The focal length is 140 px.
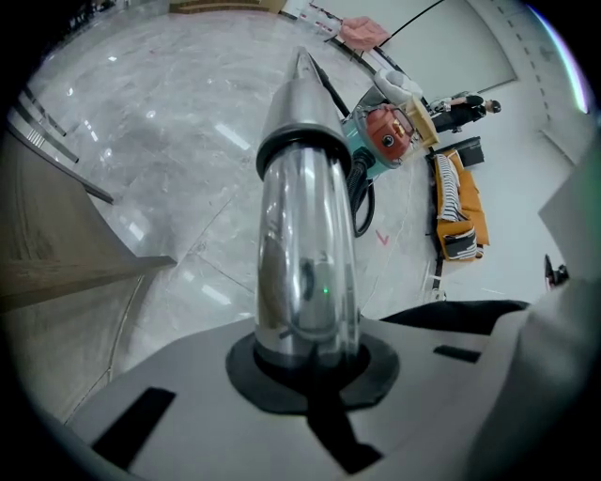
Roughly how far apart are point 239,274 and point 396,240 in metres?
1.11

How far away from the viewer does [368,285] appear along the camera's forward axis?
830 mm

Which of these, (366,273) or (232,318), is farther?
(366,273)

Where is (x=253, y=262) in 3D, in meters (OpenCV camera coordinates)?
(-0.201, 0.085, 0.542)

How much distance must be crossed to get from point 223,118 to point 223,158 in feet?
0.80

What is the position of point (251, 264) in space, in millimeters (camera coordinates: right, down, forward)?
(-208, 92, 539)

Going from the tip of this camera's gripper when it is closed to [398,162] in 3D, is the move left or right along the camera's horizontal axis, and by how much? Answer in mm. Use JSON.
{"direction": "right", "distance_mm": 409}

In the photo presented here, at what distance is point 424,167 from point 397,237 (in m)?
1.68

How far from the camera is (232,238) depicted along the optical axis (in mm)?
516

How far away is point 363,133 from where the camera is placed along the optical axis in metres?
0.44

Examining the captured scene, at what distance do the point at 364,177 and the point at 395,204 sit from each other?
791mm

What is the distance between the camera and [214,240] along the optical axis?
0.48 m

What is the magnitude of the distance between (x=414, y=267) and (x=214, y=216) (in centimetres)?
158.2

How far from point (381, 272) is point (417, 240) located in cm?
72.1

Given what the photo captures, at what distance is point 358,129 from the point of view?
446mm

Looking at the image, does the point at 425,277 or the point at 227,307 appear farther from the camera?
the point at 425,277

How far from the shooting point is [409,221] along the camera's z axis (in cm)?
115.4

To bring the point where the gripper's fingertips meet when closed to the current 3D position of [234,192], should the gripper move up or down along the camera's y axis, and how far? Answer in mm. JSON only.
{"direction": "up", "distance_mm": 254}

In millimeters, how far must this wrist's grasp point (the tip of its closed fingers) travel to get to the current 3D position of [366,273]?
824

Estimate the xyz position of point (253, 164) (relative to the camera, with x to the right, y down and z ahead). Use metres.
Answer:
(-0.226, -0.341, 0.570)

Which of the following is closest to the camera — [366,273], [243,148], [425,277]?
[243,148]

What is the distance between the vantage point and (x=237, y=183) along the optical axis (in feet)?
1.76

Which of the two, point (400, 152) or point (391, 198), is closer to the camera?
point (400, 152)

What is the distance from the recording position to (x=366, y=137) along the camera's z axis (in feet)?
1.44

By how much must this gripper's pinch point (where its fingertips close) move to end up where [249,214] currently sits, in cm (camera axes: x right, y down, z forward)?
(-23.0, -16.1, 44.2)

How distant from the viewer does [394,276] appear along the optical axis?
3.197 ft

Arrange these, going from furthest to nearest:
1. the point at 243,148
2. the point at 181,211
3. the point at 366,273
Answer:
the point at 366,273 > the point at 243,148 > the point at 181,211
